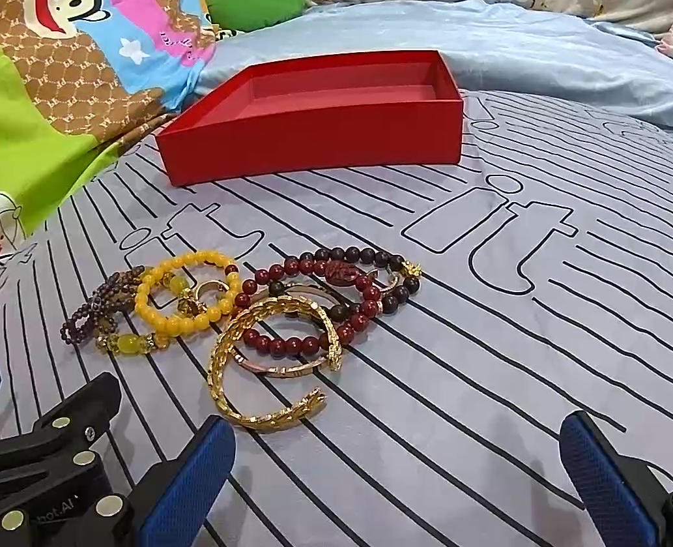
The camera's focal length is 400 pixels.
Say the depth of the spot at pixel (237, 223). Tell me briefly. 10.2 in, roughly.
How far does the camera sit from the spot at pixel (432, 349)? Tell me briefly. About 6.4 in.
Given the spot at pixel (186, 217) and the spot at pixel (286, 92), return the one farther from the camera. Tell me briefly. The spot at pixel (286, 92).
